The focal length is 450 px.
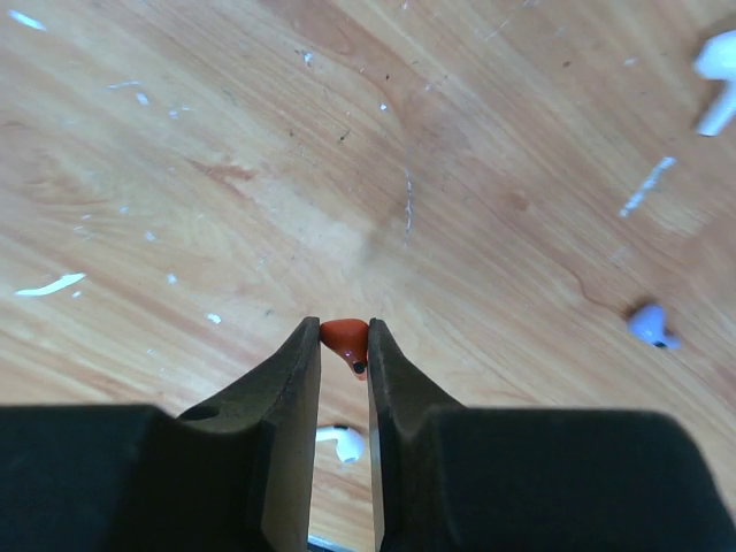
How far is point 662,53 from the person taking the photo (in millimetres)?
145

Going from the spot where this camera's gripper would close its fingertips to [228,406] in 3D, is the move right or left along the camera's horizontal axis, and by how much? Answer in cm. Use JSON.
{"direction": "left", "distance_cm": 1.8}

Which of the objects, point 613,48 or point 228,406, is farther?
point 613,48

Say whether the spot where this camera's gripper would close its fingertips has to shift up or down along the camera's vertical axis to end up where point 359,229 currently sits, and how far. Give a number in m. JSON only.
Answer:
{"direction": "up", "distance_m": 0.037}

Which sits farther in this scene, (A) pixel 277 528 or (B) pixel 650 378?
(B) pixel 650 378

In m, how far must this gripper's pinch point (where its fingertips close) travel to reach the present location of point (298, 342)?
0.030

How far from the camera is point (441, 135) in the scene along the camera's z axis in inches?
6.29

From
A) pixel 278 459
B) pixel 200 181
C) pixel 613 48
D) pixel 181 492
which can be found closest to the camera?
pixel 181 492

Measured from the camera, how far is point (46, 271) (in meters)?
0.191

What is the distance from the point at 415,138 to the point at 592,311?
4.59 inches

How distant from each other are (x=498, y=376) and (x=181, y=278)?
0.522 feet

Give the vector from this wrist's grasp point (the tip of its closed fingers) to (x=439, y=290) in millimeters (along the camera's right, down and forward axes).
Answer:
(39, -12, 48)

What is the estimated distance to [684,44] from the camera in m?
0.144

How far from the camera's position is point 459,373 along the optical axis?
0.225 metres

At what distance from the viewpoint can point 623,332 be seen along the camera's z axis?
0.211 meters

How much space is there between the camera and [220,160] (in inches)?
6.48

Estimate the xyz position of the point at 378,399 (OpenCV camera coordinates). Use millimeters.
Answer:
(3, 24, 84)

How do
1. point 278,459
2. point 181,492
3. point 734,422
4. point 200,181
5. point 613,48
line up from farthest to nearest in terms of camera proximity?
1. point 734,422
2. point 200,181
3. point 613,48
4. point 278,459
5. point 181,492

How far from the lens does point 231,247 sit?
18.5 centimetres

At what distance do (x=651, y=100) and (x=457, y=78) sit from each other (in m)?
0.069

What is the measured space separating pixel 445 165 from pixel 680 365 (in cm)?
16.5

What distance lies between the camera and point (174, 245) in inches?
7.25

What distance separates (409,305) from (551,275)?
0.062m

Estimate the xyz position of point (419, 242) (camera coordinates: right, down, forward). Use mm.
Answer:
(22, -13, 183)

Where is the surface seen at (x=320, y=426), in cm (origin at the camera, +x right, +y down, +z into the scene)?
(-2.4, 8.4, 24.6)

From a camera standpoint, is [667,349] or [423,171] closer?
[423,171]

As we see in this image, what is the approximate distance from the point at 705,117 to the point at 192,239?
7.67 inches
